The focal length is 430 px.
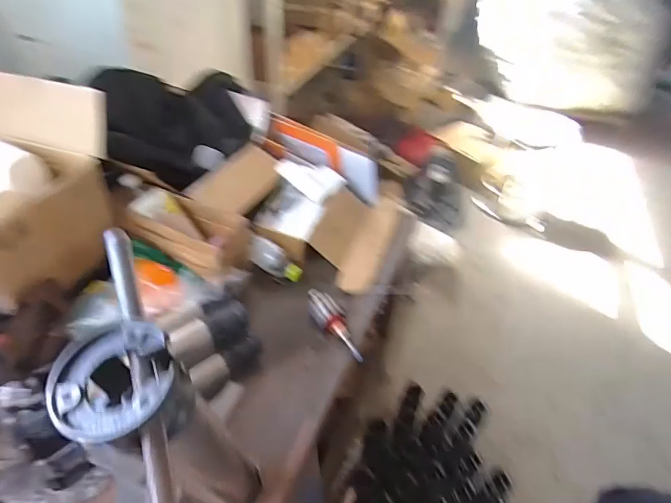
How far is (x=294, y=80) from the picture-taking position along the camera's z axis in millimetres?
2161

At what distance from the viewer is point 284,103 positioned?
220.2 cm

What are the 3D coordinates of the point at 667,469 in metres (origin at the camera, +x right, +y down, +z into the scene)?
(1.075, 0.707, 1.393)

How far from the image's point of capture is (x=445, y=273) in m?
1.959

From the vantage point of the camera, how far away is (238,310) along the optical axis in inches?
30.11

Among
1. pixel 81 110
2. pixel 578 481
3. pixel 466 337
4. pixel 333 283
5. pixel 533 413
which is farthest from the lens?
pixel 466 337

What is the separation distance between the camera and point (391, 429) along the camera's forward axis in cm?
113.8

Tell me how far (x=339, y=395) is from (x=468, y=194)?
5.335 feet

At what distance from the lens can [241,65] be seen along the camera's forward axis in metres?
1.982

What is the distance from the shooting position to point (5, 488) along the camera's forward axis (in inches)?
23.76

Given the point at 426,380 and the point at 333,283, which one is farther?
the point at 426,380

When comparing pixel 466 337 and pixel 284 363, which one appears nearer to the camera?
pixel 284 363

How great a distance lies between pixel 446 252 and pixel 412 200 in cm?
53.1

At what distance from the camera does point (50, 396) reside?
0.827 ft

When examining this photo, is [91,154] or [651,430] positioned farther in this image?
[651,430]

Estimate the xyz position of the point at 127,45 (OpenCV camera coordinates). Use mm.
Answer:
(-662, -656, 1351)

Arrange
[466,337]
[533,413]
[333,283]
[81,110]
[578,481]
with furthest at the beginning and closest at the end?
1. [466,337]
2. [533,413]
3. [578,481]
4. [333,283]
5. [81,110]

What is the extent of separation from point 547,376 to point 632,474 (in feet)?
1.324

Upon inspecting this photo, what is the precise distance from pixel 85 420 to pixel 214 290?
1.905 ft

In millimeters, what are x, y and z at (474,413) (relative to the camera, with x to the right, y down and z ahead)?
(378, 443, 1168)

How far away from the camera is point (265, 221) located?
1034 mm

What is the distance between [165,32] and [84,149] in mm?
884

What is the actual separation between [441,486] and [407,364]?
0.977 metres
